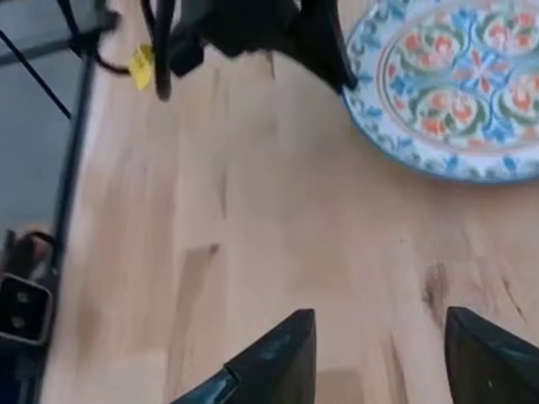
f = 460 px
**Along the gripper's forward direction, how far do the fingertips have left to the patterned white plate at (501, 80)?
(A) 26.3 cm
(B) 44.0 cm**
(A) 26.3 cm

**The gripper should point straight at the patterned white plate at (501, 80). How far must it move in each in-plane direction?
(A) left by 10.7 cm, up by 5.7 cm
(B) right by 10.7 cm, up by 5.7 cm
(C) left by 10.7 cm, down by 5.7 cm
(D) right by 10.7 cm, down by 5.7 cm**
(B) right by 10.7 cm, up by 5.7 cm

